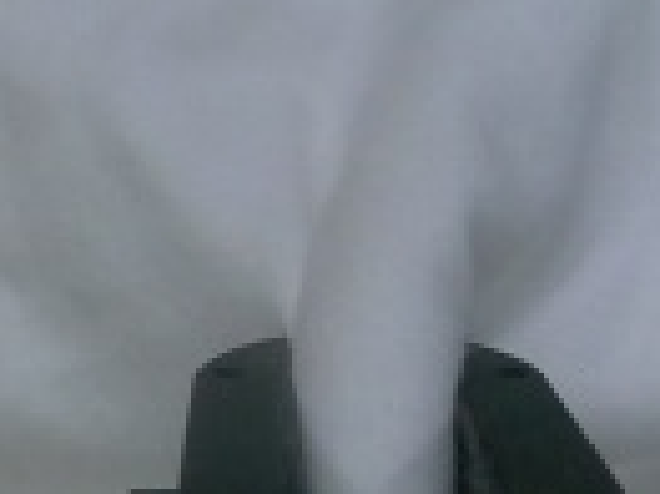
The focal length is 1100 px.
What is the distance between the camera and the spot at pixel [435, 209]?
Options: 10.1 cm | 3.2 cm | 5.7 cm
10.1 cm
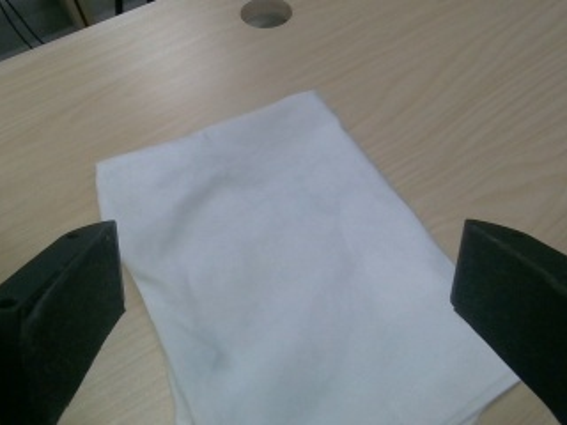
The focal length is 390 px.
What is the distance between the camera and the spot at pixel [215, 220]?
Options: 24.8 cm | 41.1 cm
24.8 cm
